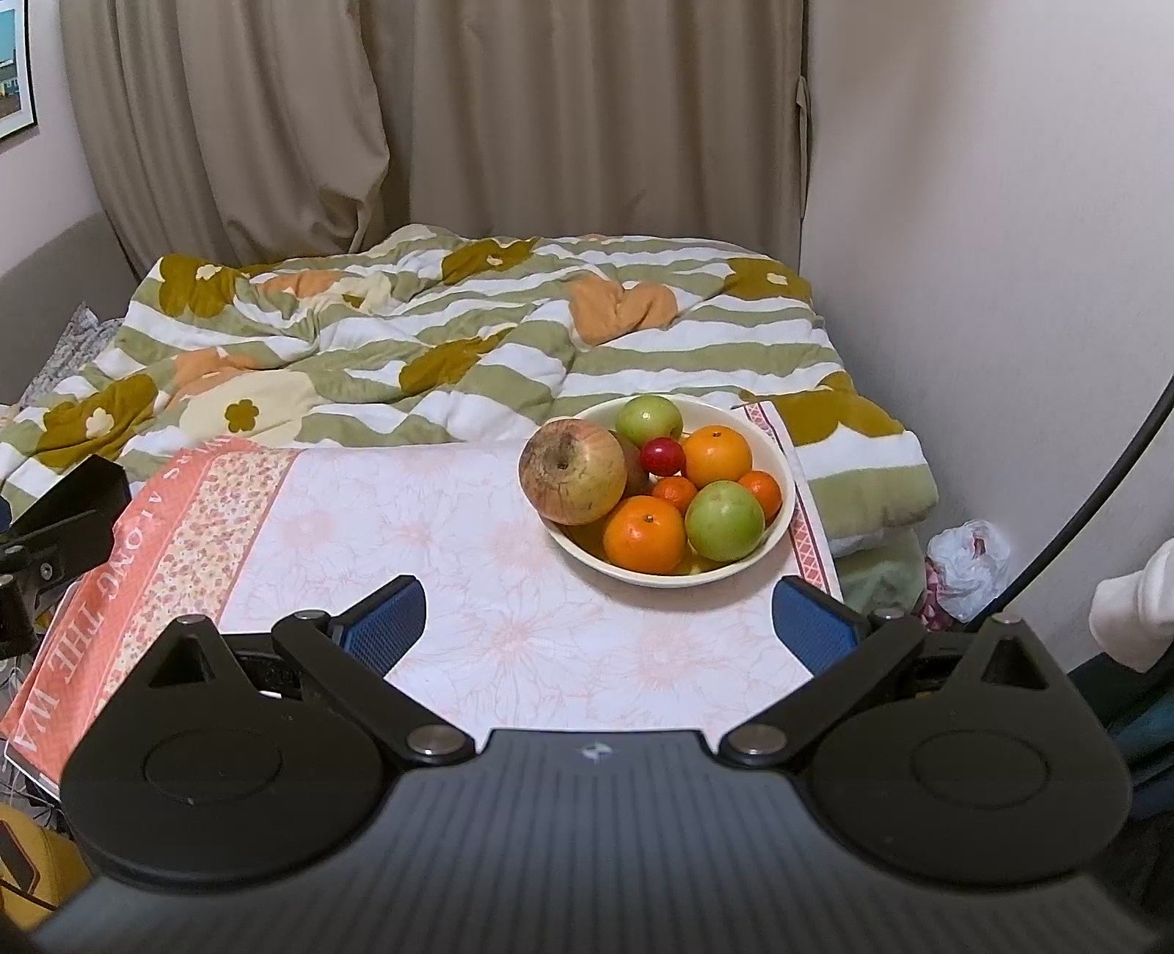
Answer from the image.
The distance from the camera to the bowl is 13.8 in.
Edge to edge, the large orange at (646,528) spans 2.2 in.
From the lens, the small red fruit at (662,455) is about 16.1 in away.
